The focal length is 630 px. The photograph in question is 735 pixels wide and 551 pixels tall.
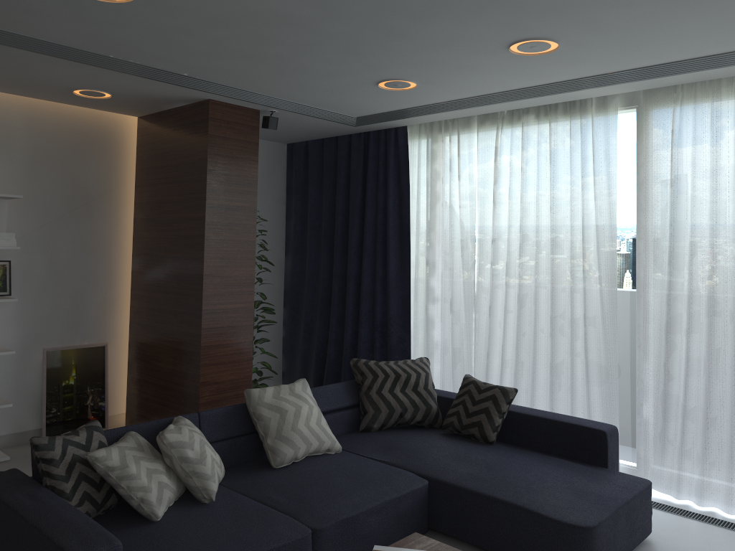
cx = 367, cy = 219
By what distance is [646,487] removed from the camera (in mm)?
3282

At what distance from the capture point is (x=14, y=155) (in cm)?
467

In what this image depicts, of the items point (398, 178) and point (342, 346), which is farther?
point (342, 346)

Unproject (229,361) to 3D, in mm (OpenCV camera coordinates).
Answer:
(-1011, 1041, 4637)

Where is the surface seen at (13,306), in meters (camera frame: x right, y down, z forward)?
(-2.59, 0.64, 4.64)

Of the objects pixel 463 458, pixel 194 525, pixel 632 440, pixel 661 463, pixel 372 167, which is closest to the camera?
pixel 194 525

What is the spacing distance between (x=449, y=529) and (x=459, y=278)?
217cm

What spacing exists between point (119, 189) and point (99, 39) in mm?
2174

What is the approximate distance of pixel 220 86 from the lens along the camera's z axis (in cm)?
418

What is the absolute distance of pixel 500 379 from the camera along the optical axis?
4749 millimetres

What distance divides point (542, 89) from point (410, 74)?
35.9 inches

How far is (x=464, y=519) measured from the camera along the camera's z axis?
319 centimetres

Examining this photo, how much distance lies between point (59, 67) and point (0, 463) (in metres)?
2.68

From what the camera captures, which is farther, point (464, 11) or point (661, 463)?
point (661, 463)

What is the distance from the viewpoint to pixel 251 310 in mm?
4794

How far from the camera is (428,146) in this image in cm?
530

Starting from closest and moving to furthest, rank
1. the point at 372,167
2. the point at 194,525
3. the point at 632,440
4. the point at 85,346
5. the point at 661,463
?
the point at 194,525 → the point at 661,463 → the point at 632,440 → the point at 85,346 → the point at 372,167

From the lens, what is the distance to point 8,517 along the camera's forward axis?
2372 millimetres

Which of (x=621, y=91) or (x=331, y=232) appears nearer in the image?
(x=621, y=91)

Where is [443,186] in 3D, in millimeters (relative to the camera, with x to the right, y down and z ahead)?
(620, -269, 5194)

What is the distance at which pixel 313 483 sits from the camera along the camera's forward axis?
3.15 metres

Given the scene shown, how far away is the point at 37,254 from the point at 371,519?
329 centimetres

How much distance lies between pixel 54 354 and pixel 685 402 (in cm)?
443
